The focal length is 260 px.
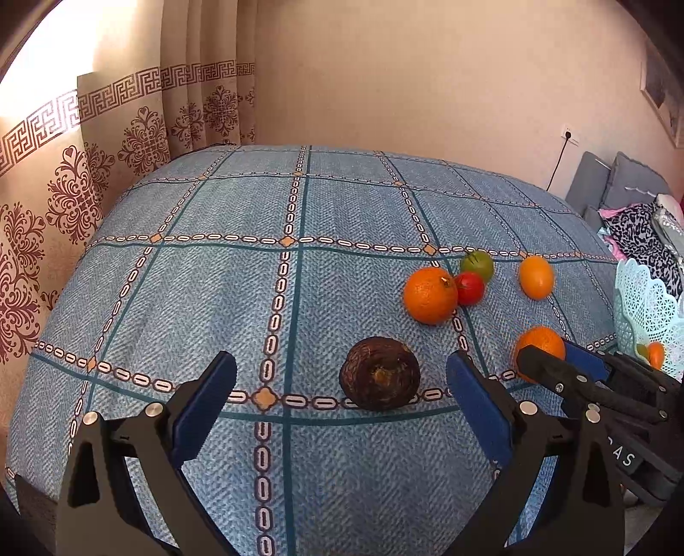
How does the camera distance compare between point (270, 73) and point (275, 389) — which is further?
point (270, 73)

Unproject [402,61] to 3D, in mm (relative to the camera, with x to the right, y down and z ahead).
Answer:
(244, -839, 726)

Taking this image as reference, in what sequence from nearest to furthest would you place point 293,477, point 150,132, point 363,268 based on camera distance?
point 293,477 < point 363,268 < point 150,132

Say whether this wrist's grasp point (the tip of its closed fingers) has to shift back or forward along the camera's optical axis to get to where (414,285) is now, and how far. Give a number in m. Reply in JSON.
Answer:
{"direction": "forward", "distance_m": 0.035}

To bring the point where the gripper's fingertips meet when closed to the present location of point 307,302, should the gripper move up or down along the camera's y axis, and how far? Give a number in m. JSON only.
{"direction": "up", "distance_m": 0.021}

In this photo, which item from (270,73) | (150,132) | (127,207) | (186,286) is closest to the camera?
(186,286)

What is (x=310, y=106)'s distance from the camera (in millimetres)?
866

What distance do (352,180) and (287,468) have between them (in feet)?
0.983

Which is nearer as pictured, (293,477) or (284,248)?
(293,477)

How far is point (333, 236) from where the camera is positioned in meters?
0.221

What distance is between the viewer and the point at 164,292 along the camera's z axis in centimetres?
16.2

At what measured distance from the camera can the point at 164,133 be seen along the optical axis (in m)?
0.343

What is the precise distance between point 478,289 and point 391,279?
68 millimetres

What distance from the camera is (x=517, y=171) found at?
1.023 meters

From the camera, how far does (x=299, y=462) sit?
0.104m

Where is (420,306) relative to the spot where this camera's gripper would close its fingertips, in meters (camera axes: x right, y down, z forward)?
(0.052, -0.018, 0.031)

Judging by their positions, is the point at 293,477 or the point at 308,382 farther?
the point at 308,382

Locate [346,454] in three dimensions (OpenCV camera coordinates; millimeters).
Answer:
(4, 86, 111)

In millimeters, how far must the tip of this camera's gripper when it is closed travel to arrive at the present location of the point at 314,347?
25

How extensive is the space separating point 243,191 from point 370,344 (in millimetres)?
217

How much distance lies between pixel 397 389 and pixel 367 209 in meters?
0.193

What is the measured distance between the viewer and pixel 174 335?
5.52 inches

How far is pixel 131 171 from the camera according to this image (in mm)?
338

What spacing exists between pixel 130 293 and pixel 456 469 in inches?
9.72

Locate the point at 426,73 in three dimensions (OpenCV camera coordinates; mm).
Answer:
(343, -814, 754)

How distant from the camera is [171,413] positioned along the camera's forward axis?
2.49 inches

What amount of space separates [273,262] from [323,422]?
0.122 m
